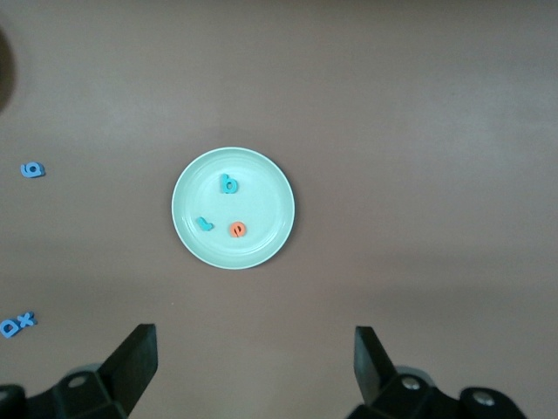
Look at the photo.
* **the green plate at <270, 170> distance from viewpoint:** 542 millimeters
* **the spot at <263, 122> depth:** 551 millimeters
* **direct distance the spot at <513, 390>–the spot at <412, 24>:** 645 millimeters
* **the spot at <412, 24> distance from lens:** 527 millimeters
* **Distance (the green plate at <270, 170>, the spot at <367, 97>):** 196 millimeters
* **true distance the spot at <321, 201> to the spot at <542, 90>:** 393 millimeters
* **Euclidean the spot at <187, 47>–the spot at <263, 122>:** 171 millimeters
